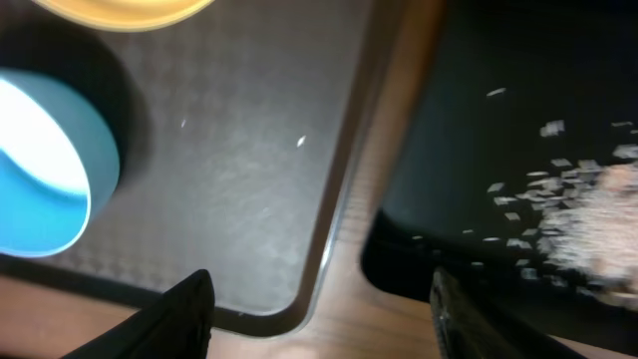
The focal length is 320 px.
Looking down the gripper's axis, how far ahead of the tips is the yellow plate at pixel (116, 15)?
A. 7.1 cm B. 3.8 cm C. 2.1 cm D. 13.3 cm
D

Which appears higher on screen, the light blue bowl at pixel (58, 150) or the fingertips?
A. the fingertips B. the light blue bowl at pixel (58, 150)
B

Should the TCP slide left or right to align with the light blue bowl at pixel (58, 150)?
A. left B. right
A

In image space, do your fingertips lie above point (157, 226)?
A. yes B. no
B

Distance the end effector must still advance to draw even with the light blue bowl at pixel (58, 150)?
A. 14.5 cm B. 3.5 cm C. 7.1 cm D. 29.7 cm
A

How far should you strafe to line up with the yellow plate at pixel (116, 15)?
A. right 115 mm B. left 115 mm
B

